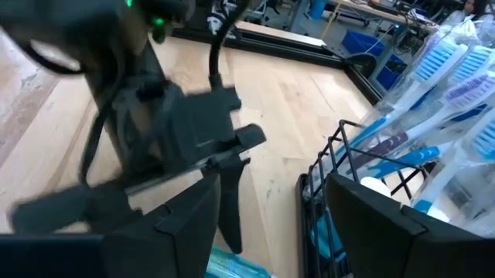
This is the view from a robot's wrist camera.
[INFO] the blue bottle located at <227, 266> vertical displacement from gripper boresight, wrist camera (inches): down 3.6
[INFO] the toothbrush located at <478, 140> vertical displacement from gripper boresight, wrist camera (inches): up 0.6
[INFO] the toothbrush located at <478, 140> sideways distance from gripper (inches): right 3.9
[INFO] the blue bottle located at <227, 266> L/R of the jaws: left
[INFO] tool tip to the toothbrush located at <478, 140> along axis (inches): 0.6
